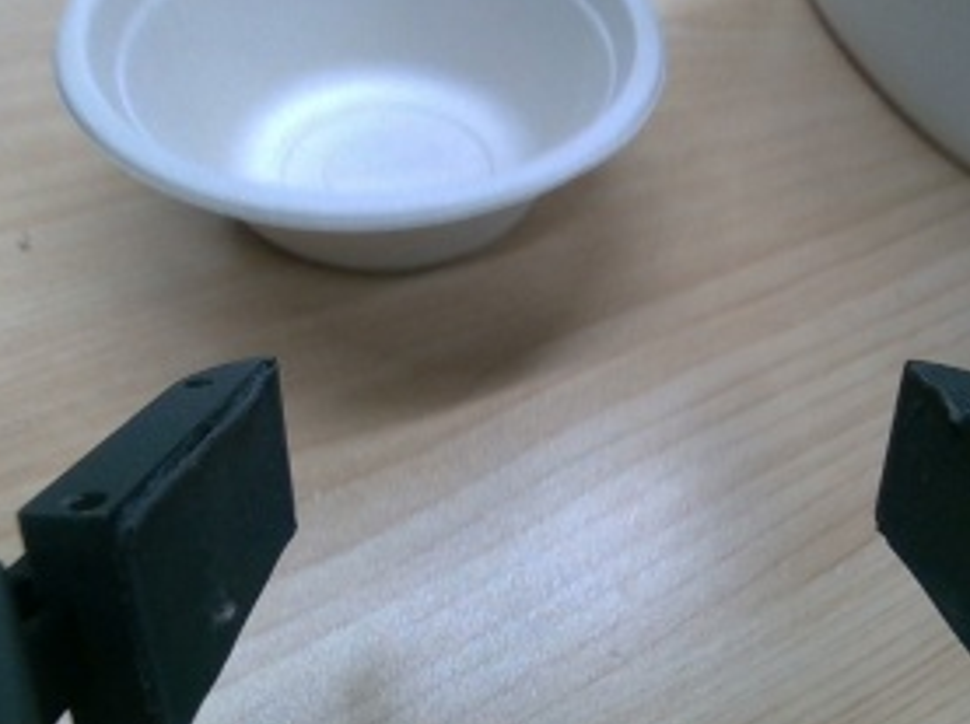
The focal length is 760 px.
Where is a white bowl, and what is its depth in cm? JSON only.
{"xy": [362, 120], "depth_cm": 21.9}
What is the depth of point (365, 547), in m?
0.151
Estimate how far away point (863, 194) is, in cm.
22.0
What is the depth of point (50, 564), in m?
0.066
